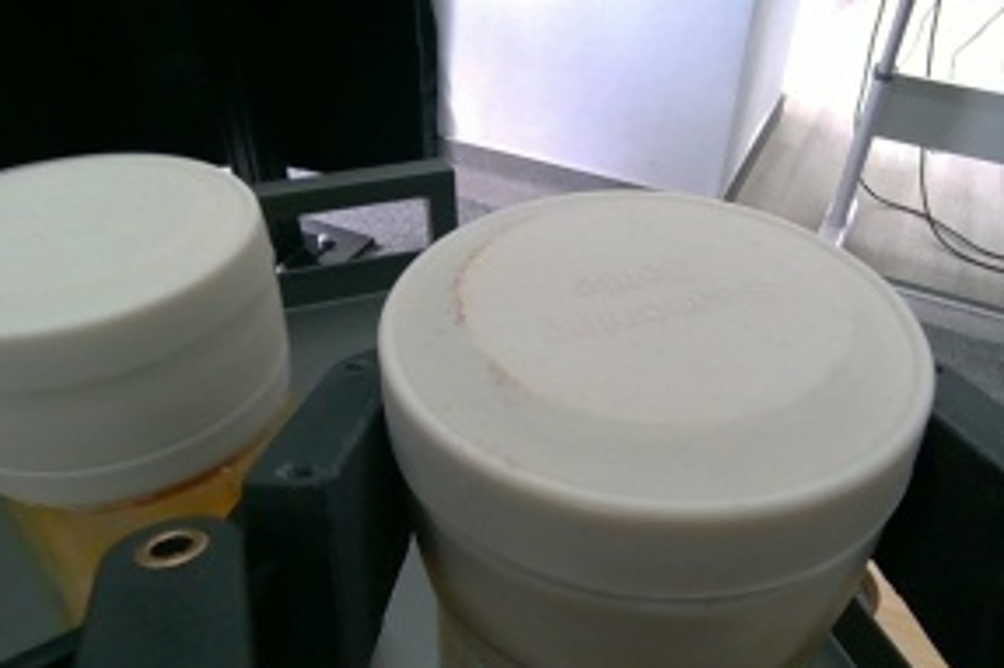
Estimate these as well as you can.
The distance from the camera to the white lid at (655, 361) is 7 cm.
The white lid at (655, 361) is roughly 5 cm across.
